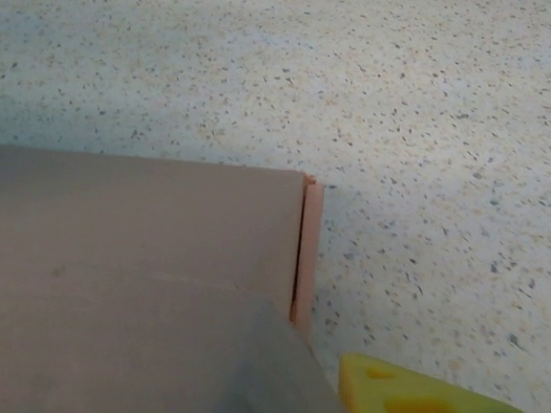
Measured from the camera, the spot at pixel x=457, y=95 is twenty-four centimetres away.
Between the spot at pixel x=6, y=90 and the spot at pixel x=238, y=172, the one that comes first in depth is the spot at pixel x=238, y=172.
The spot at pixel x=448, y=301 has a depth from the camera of sixteen centimetres.
